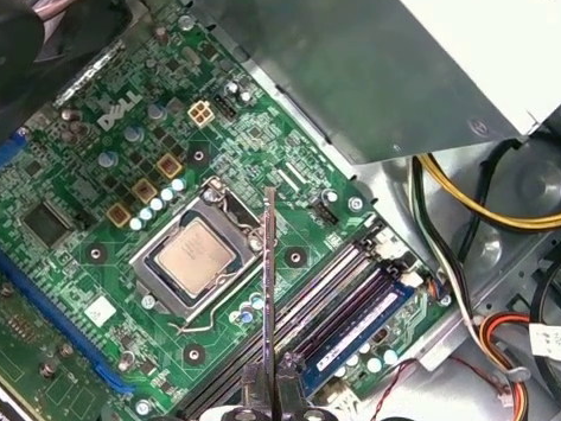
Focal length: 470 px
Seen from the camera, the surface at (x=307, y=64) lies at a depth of 197 mm.
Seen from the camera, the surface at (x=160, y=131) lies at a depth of 244 mm.
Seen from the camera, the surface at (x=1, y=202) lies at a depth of 235 mm.
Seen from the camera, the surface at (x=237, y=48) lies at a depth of 256 mm.
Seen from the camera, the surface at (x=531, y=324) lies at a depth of 211 mm.
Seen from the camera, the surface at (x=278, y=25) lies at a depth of 190 mm.
